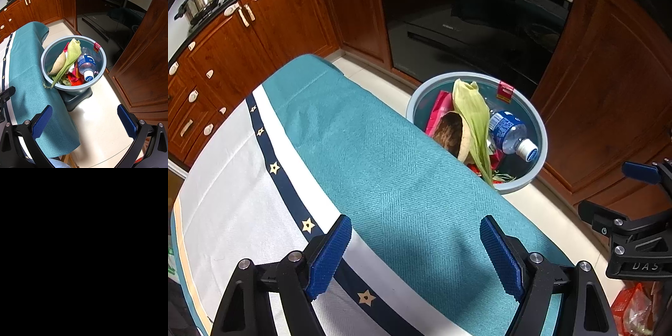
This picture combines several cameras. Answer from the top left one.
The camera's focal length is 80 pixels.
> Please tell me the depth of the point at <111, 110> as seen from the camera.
614 millimeters
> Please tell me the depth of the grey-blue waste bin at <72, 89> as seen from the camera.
222 millimeters
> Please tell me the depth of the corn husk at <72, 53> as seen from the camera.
276 millimeters
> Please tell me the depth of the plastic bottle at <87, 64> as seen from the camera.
251 millimeters
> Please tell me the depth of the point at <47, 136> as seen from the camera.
131 millimeters
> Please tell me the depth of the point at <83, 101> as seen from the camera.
634 millimeters
